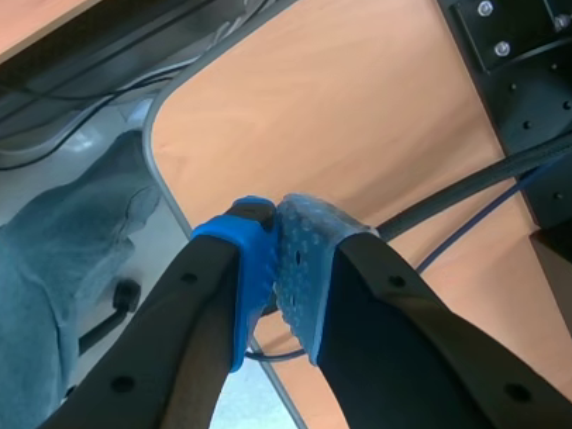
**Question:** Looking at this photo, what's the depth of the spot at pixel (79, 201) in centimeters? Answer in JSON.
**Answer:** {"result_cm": 80.9}

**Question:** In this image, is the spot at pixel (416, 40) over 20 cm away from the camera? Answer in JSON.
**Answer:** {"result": true}

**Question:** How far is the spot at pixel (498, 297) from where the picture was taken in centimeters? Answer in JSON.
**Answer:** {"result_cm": 46.8}

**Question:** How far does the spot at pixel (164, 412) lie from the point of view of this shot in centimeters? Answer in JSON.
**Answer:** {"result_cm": 6.5}

